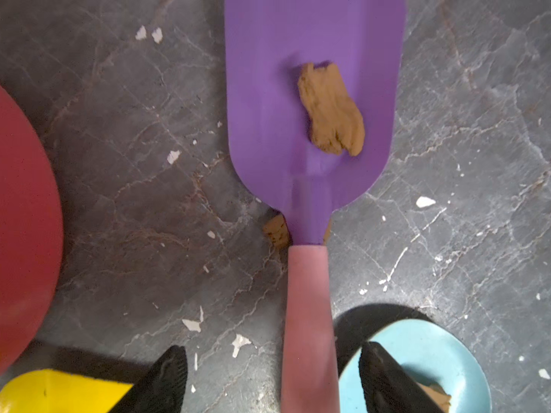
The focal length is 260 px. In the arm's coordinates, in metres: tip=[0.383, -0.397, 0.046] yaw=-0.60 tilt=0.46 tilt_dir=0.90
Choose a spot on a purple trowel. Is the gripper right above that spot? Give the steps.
Purple trowel: pixel (266, 99)
Going straight down, the gripper lands at: (272, 330)
Gap right in the image ~ -0.003 m
Gap up in the image ~ 0.101 m
Image right, in the arm's axes = (cos(yaw), sin(yaw)) = (cos(-0.60), sin(-0.60)) = (0.825, -0.565)
Image up, in the arm's axes = (-sin(yaw), cos(yaw)) = (0.565, 0.825)
Move = gap right * image right + gap up * image up = -0.003 * (0.825, -0.565) + 0.101 * (0.565, 0.825) = (0.055, 0.085) m
Target = tip + move = (0.383, -0.397) + (0.055, 0.085) = (0.438, -0.312) m
Length of the move = sqrt(0.055**2 + 0.085**2) = 0.101 m
Lined up (within 0.02 m)? 0.101 >= 0.02, so no
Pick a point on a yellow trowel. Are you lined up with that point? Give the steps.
Yellow trowel: pixel (40, 402)
Going straight down, the gripper lands at: (272, 330)
Gap right in the image ~ -0.104 m
Gap up in the image ~ -0.026 m
Image right, in the arm's axes = (cos(yaw), sin(yaw)) = (cos(-0.60), sin(-0.60)) = (0.825, -0.565)
Image up, in the arm's axes = (-sin(yaw), cos(yaw)) = (0.565, 0.825)
Move = gap right * image right + gap up * image up = -0.104 * (0.825, -0.565) + (-0.026) * (0.565, 0.825) = (-0.100, 0.037) m
Target = tip + move = (0.383, -0.397) + (-0.100, 0.037) = (0.283, -0.360) m
Length of the move = sqrt((-0.100)**2 + 0.037**2) = 0.107 m
Lined up (within 0.02 m)? 0.107 >= 0.02, so no
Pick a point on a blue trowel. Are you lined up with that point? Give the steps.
Blue trowel: pixel (435, 355)
Going straight down, the gripper lands at: (272, 330)
Gap right in the image ~ 0.076 m
Gap up in the image ~ -0.011 m
Image right, in the arm's axes = (cos(yaw), sin(yaw)) = (cos(-0.60), sin(-0.60)) = (0.825, -0.565)
Image up, in the arm's axes = (-sin(yaw), cos(yaw)) = (0.565, 0.825)
Move = gap right * image right + gap up * image up = 0.076 * (0.825, -0.565) + (-0.011) * (0.565, 0.825) = (0.056, -0.052) m
Target = tip + move = (0.383, -0.397) + (0.056, -0.052) = (0.439, -0.449) m
Length of the move = sqrt(0.056**2 + (-0.052)**2) = 0.076 m
Lined up (within 0.02 m)? 0.076 >= 0.02, so no
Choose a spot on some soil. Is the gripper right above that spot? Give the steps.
Soil: pixel (332, 110)
Going straight down, the gripper lands at: (272, 330)
Gap right in the image ~ 0.026 m
Gap up in the image ~ 0.094 m
Image right, in the arm's axes = (cos(yaw), sin(yaw)) = (cos(-0.60), sin(-0.60)) = (0.825, -0.565)
Image up, in the arm's axes = (-sin(yaw), cos(yaw)) = (0.565, 0.825)
Move = gap right * image right + gap up * image up = 0.026 * (0.825, -0.565) + 0.094 * (0.565, 0.825) = (0.075, 0.063) m
Target = tip + move = (0.383, -0.397) + (0.075, 0.063) = (0.458, -0.334) m
Length of the move = sqrt(0.075**2 + 0.063**2) = 0.098 m
Lined up (within 0.02 m)? 0.098 >= 0.02, so no
